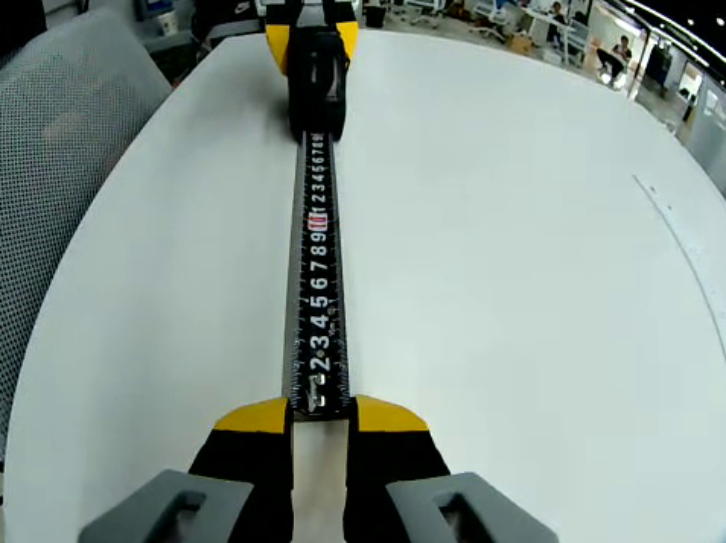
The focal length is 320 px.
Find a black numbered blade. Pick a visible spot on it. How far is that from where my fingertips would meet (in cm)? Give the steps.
Where the fingertips would meet: pixel (332, 387), depth ~ 12.5 cm
Black numbered blade: pixel (320, 396), depth ~ 11.7 cm
Ahead = object depth - fingertip depth = 11.7 - 12.5 = -0.8 cm
Right of the fingertips ~ -0.5 cm
Down from the fingertips ~ -0.1 cm
Distance = sqrt(ahead**2 + right**2 + down**2) = sqrt((-0.8)**2 + (-0.5)**2 + (-0.1)**2) = 0.9 cm
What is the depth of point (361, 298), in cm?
16.2
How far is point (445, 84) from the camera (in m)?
0.347
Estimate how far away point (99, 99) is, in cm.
25.0
